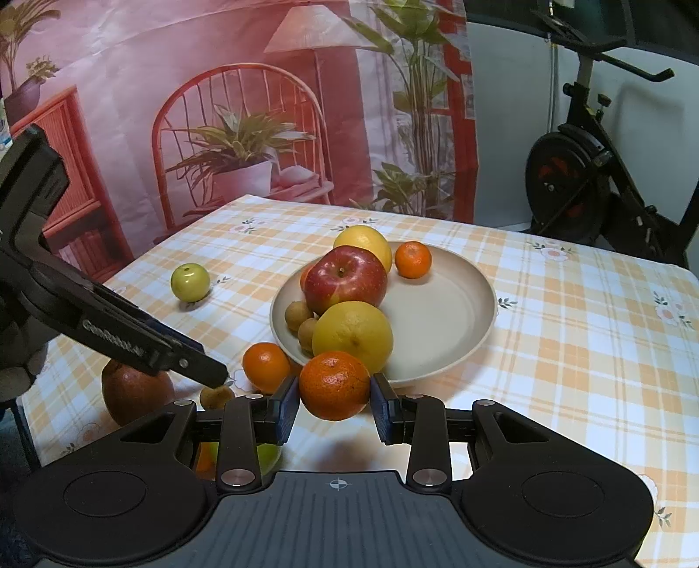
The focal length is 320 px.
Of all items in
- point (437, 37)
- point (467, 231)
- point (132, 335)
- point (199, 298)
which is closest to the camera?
point (132, 335)

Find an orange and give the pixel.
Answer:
(333,385)

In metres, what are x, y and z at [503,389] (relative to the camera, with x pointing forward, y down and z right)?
(0.209, 0.061, 0.123)

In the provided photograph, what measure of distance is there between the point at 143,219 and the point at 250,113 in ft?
1.14

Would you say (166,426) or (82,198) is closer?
(166,426)

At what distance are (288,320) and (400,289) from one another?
0.12m

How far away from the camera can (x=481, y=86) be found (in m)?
1.01

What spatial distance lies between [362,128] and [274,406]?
809 millimetres

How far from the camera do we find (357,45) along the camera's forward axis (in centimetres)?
60.6

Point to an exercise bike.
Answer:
(602, 166)

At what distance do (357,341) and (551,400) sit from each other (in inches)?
5.93

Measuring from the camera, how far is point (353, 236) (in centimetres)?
31.1

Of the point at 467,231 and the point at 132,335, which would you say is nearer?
the point at 132,335

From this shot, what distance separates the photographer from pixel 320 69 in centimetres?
61.9

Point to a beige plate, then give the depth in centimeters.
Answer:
[450, 301], 29.1 centimeters

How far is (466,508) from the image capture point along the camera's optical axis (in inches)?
1.83

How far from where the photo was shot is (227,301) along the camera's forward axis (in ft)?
1.17

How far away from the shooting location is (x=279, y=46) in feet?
1.81

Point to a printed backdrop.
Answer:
(218, 109)

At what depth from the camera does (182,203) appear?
2.222 ft

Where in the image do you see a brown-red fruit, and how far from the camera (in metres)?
(135, 388), 0.197 metres

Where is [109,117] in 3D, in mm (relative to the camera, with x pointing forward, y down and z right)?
(489, -407, -486)
